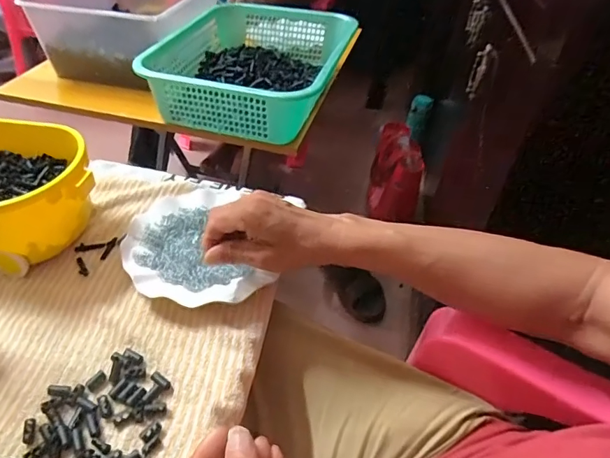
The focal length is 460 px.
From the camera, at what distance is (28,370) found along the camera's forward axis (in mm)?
390

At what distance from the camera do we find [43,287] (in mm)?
463

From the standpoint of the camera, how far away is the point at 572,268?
427mm

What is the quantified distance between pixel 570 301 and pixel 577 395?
0.090m

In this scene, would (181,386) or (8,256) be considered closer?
(181,386)

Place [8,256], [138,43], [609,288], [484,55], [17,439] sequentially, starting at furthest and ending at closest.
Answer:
[138,43]
[484,55]
[8,256]
[609,288]
[17,439]

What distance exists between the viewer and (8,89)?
804 millimetres

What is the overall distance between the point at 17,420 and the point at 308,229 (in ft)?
0.983

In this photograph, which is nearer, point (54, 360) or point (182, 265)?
point (54, 360)

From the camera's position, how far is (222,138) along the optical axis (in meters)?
0.749

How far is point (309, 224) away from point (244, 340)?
128 mm

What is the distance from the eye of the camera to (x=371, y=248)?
435mm

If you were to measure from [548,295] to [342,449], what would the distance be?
0.752 feet

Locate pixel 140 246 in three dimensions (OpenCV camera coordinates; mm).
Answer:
(-184, 20, 495)

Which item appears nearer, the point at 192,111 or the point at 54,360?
the point at 54,360

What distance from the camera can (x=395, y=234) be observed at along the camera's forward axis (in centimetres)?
44.2

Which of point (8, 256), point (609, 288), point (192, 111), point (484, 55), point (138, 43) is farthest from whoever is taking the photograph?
point (138, 43)

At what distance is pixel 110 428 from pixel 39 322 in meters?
0.144

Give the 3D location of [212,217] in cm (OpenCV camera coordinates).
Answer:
(-8.8, -1.1, 42.5)

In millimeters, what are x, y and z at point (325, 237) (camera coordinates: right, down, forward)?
(17, 8, 428)

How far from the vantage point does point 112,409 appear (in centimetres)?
36.9

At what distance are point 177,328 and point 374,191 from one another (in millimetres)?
988

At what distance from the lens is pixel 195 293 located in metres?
0.459
